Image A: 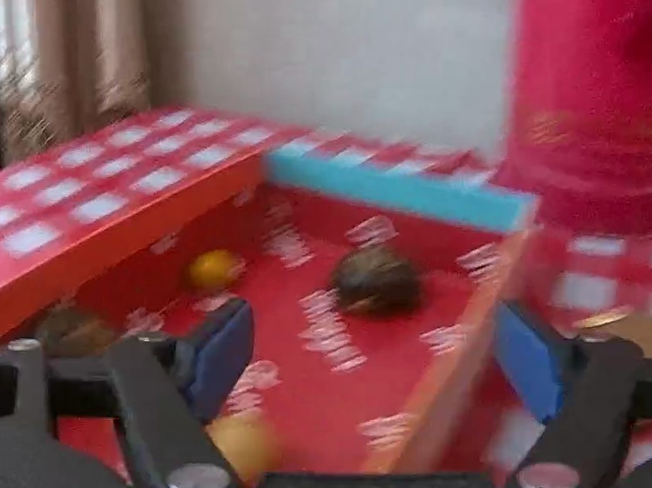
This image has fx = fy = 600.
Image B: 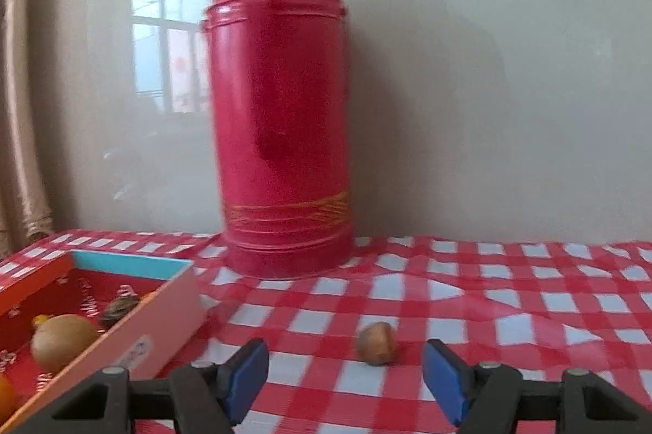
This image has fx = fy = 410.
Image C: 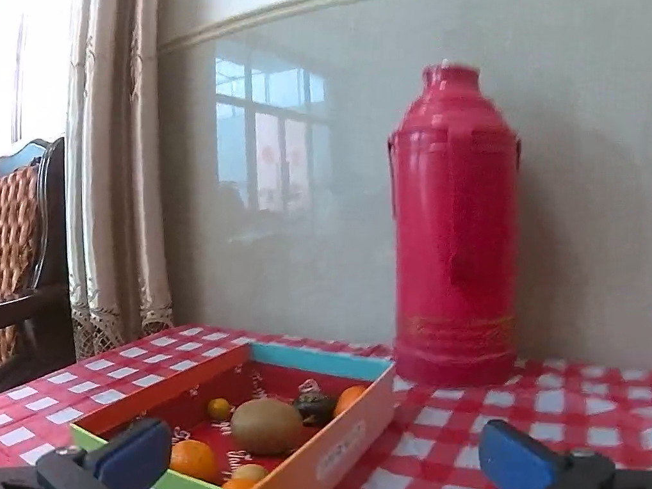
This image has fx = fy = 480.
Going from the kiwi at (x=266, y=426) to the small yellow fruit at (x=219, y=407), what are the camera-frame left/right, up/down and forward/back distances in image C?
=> left: 5.4 cm, then up: 0.1 cm, then forward: 6.9 cm
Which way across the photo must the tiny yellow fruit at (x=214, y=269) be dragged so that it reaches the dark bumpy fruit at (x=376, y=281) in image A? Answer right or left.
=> right
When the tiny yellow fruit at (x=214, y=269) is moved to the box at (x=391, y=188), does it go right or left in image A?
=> right
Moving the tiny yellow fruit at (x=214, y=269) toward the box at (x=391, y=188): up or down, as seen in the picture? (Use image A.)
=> up
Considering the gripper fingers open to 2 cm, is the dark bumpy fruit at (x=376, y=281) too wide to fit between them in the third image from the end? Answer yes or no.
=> yes
